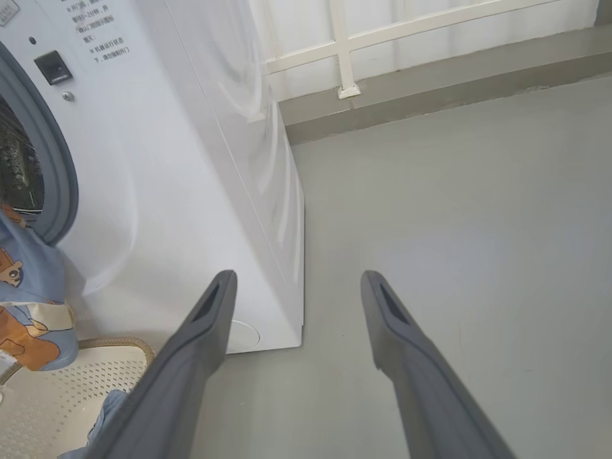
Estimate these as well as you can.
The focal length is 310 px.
### For the log: distance between pixel [368, 370] and the white railing located at [347, 51] in cm?
91.6 centimeters

### How long would a straight line from the basket located at [72, 395] to pixel [572, 228] be in cm?
90.3 centimeters

### As seen in the photo, which lies farther from the camera: pixel [488, 140] or the basket located at [72, 395]?
pixel [488, 140]

### How far back from the lens is pixel [368, 370] in cm?
46.3 centimeters

